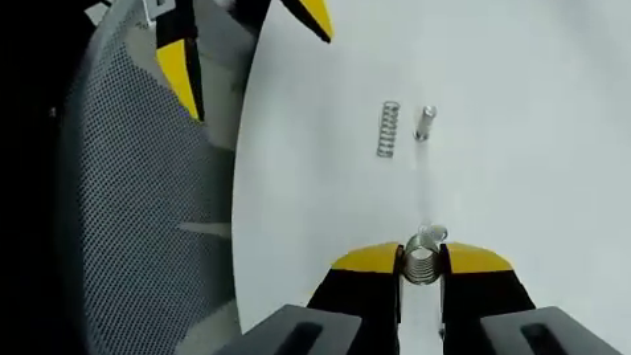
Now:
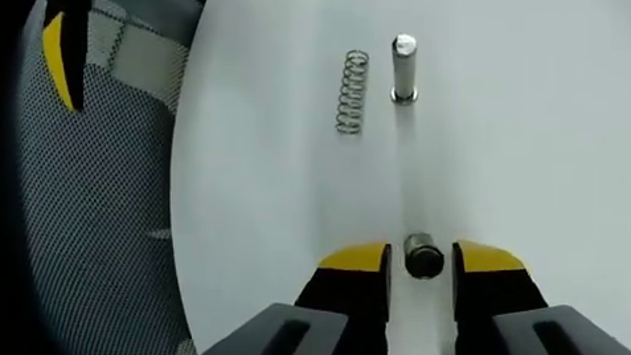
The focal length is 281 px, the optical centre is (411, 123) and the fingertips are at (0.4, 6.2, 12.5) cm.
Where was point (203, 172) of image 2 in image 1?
[266, 182]
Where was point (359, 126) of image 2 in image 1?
[392, 153]
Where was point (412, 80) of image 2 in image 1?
[430, 126]
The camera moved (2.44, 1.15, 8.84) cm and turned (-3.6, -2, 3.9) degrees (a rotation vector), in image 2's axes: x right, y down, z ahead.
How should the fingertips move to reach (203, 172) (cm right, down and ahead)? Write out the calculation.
In image 1: (266, 182)
Lens distortion: too large to triangulate
Depth by eye ≈ 15.8 cm
Right of the camera ≈ -15.0 cm
Down from the camera ≈ 3.5 cm
Offset = (right, down, depth) − fingertips = (-15.0, 3.5, 15.8) − (0.4, 6.2, 12.5) = (-15.4, -2.7, 3.3) cm
If I closed now, would that point be between the fingertips? no
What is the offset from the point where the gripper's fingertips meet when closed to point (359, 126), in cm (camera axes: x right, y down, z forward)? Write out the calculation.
In image 1: (392, 153)
Lens distortion: small
With the camera's turn undone = (392, 153) rotated by (3.6, 2, -3.9) degrees = (403, 136)
Parallax in x = 403 − 359 = 44 px
Pixels from centre = 403 − 411 = -8 px
Depth = (focal length × move right − pixels from centre × move ahead) ÷ parallax = (281 × 2.44 − (-8) × 8.84) ÷ 44 = (685.64 − (-70.72)) ÷ 44 = 756.36 ÷ 44 = 17.2 cm
Right of the camera = (x − centre x) × depth ÷ focal length = (359 − 411) × 17.2 ÷ 281 = -3.2 cm
Down from the camera = (y − centre y) × depth ÷ focal length = (126 − 123) × 17.2 ÷ 281 = 0.2 cm
Offset = (right, down, depth) − fingertips = (-3.2, 0.2, 17.2) − (0.4, 6.2, 12.5) = (-3.6, -6.0, 4.7) cm
If I closed now, would that point be between the fingertips? no
